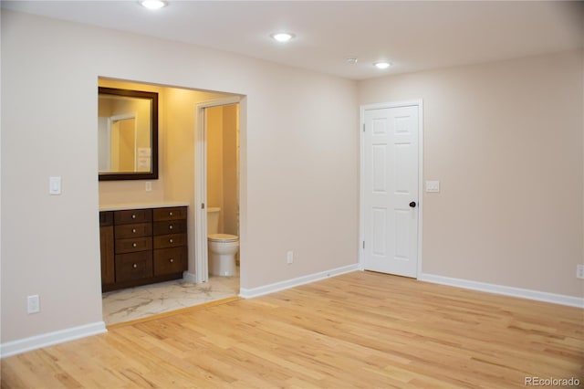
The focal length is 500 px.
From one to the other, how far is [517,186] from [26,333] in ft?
14.5

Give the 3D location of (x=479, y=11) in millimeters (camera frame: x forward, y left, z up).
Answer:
(3434, -1291, 1260)

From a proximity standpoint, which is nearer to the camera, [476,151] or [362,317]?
[362,317]

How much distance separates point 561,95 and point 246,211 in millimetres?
3133

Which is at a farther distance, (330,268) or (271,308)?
(330,268)

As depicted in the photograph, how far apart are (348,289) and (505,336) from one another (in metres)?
1.77

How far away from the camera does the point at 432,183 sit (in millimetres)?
5480

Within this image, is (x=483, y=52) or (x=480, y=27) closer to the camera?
(x=480, y=27)

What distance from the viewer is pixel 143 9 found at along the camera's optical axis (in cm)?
339

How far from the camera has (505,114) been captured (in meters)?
4.94

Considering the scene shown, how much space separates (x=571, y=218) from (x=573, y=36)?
5.30 ft

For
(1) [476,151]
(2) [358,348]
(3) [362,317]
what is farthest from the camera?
(1) [476,151]

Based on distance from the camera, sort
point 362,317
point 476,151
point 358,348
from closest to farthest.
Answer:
1. point 358,348
2. point 362,317
3. point 476,151

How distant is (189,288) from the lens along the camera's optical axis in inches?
208

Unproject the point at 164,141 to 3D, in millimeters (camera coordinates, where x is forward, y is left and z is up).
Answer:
(5758, 1470, 616)

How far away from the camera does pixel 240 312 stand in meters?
4.39

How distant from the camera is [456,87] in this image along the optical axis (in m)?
5.26

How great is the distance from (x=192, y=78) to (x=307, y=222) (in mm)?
2052

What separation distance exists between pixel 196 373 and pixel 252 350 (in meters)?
0.50

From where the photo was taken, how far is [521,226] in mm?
4867

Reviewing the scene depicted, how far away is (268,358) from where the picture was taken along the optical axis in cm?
335

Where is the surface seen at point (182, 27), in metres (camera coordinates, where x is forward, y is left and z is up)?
(3.83, 0.85, 1.28)

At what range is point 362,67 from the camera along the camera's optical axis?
5281mm
